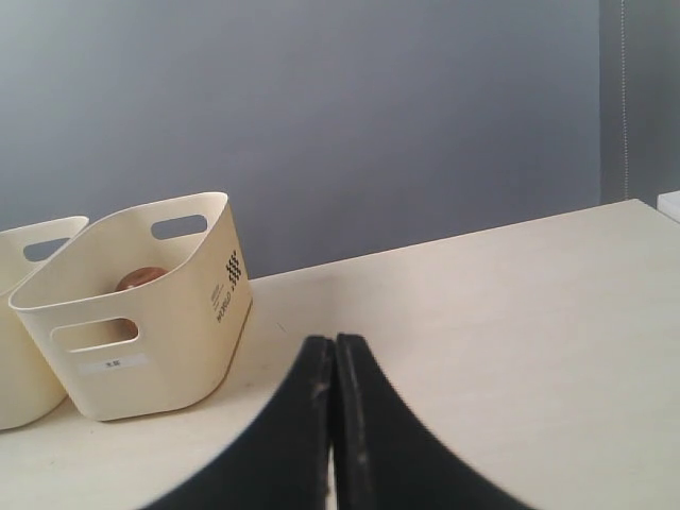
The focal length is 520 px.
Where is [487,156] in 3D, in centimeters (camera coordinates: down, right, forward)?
(-13.9, 27.4, 96.8)

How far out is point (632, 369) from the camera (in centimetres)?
43.9

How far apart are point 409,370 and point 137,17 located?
0.74m

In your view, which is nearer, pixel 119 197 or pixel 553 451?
pixel 553 451

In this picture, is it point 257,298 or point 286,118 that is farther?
point 286,118

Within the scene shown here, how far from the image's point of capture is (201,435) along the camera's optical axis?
48.1cm

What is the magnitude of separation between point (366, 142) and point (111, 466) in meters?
0.67

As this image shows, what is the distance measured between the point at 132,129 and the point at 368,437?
98.9 centimetres

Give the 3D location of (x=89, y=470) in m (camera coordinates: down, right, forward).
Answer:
(0.212, -0.221, 0.470)

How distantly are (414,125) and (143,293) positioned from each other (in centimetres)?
63.2

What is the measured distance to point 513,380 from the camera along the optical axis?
0.46 m

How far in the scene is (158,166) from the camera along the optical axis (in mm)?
990

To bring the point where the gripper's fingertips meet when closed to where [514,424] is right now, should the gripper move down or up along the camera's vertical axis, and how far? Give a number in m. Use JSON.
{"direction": "down", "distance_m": 0.119}

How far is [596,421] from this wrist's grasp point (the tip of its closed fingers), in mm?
359

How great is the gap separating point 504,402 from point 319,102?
2.122 feet

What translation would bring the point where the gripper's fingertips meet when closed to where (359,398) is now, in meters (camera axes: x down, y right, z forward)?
(-0.004, 0.004, -0.033)

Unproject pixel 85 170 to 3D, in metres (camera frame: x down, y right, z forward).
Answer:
(-0.116, -0.478, 0.997)

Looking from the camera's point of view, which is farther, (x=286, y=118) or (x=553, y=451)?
(x=286, y=118)

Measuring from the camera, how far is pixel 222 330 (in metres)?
0.54

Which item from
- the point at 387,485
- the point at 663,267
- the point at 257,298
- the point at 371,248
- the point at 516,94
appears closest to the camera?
the point at 387,485

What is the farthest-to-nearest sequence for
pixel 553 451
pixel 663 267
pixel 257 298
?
pixel 257 298 > pixel 663 267 > pixel 553 451

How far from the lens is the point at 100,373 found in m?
0.49

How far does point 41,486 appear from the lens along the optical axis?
0.46m

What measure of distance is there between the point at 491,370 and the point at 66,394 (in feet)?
1.46

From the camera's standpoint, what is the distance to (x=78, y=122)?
96.0 centimetres

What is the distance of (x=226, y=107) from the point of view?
3.096 ft

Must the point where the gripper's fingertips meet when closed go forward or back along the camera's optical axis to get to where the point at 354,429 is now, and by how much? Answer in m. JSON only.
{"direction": "back", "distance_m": 0.040}
